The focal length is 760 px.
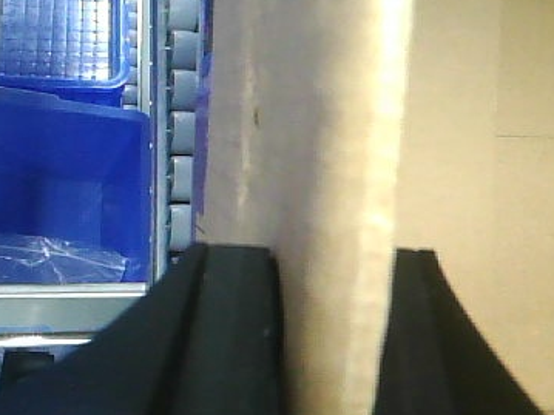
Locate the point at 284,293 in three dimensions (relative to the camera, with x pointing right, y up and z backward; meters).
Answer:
(0.001, -0.011, -0.104)

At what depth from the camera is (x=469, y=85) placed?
0.34 m

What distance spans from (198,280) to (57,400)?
0.109 ft

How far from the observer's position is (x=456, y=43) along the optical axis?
0.33 meters

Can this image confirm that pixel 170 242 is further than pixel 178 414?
Yes

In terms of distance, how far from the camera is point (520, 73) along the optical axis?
34.3cm

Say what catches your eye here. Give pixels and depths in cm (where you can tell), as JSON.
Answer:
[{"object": "grey roller track", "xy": [178, 23]}, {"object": "box", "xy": [314, 23], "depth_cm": 9.3}]

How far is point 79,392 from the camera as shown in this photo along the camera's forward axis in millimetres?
78

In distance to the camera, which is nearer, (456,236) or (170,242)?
(456,236)

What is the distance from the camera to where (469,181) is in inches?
13.42

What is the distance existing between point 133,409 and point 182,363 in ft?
0.05

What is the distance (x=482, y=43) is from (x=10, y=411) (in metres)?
0.30

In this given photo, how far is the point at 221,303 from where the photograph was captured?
0.10m

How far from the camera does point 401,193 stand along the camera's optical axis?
0.34m

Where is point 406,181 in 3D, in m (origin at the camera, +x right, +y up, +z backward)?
(0.058, 0.012, -0.336)

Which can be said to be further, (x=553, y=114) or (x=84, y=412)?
(x=553, y=114)

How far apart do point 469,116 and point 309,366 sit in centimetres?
26.8

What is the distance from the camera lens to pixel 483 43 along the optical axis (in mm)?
338
